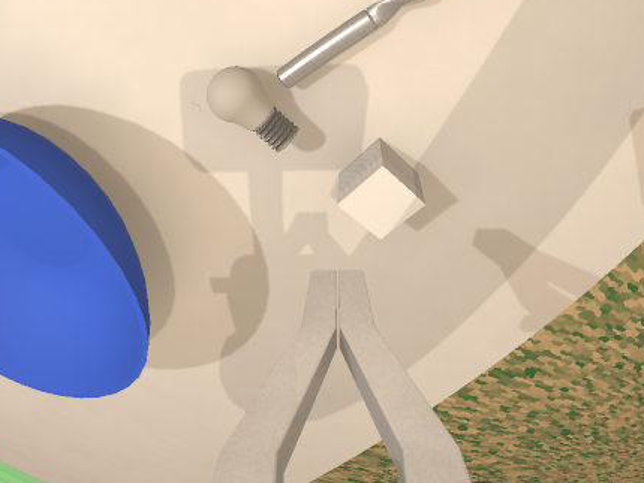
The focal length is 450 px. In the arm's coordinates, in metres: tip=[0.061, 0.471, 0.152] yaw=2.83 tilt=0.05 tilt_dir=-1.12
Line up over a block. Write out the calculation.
Block: pixel (379, 189)
Where the gripper would land: (342, 143)
Gap right in the picture ~ 0.015 m
Gap up in the picture ~ -0.008 m
Picture right, in the arm's axes = (cos(yaw), sin(yaw)) = (cos(2.83), sin(2.83)) = (-0.952, 0.307)
Picture up, in the arm's axes = (-sin(yaw), cos(yaw)) = (-0.307, -0.952)
Move = gap right * picture right + gap up * picture up = 0.015 * (-0.952, 0.307) + (-0.008) * (-0.307, -0.952) = (-0.012, 0.012) m
Goal = tip + move = (0.061, 0.471) + (-0.012, 0.012) = (0.049, 0.483) m
Distance to move = sqrt((-0.012)**2 + 0.012**2) = 0.017 m
Already lined up (within 0.02 m)? 0.017 < 0.02, so yes
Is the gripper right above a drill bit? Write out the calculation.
Drill bit: pixel (379, 15)
Where the gripper would land: (342, 143)
Gap right in the picture ~ 0.014 m
Gap up in the picture ~ 0.058 m
Picture right, in the arm's axes = (cos(yaw), sin(yaw)) = (cos(2.83), sin(2.83)) = (-0.952, 0.307)
Picture up, in the arm's axes = (-sin(yaw), cos(yaw)) = (-0.307, -0.952)
Move = gap right * picture right + gap up * picture up = 0.014 * (-0.952, 0.307) + 0.058 * (-0.307, -0.952) = (-0.031, -0.051) m
Goal = tip + move = (0.061, 0.471) + (-0.031, -0.051) = (0.030, 0.420) m
Distance to move = sqrt((-0.031)**2 + (-0.051)**2) = 0.060 m
Lined up (within 0.02 m)? 0.060 >= 0.02, so no
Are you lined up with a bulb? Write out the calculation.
Bulb: pixel (249, 106)
Where the gripper would land: (342, 143)
Gap right in the picture ~ -0.035 m
Gap up in the picture ~ 0.025 m
Picture right, in the arm's axes = (cos(yaw), sin(yaw)) = (cos(2.83), sin(2.83)) = (-0.952, 0.307)
Picture up, in the arm's axes = (-sin(yaw), cos(yaw)) = (-0.307, -0.952)
Move = gap right * picture right + gap up * picture up = -0.035 * (-0.952, 0.307) + 0.025 * (-0.307, -0.952) = (0.026, -0.035) m
Goal = tip + move = (0.061, 0.471) + (0.026, -0.035) = (0.087, 0.436) m
Distance to move = sqrt(0.026**2 + (-0.035)**2) = 0.044 m
Lined up (within 0.02 m)? 0.044 >= 0.02, so no
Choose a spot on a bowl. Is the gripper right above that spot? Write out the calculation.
Bowl: pixel (9, 251)
Where the gripper would land: (342, 143)
Gap right in the picture ~ -0.211 m
Gap up in the picture ~ -0.060 m
Picture right, in the arm's axes = (cos(yaw), sin(yaw)) = (cos(2.83), sin(2.83)) = (-0.952, 0.307)
Picture up, in the arm's axes = (-sin(yaw), cos(yaw)) = (-0.307, -0.952)
Move = gap right * picture right + gap up * picture up = -0.211 * (-0.952, 0.307) + (-0.060) * (-0.307, -0.952) = (0.219, -0.008) m
Goal = tip + move = (0.061, 0.471) + (0.219, -0.008) = (0.280, 0.463) m
Distance to move = sqrt(0.219**2 + (-0.008)**2) = 0.219 m
Lined up (within 0.02 m)? 0.219 >= 0.02, so no
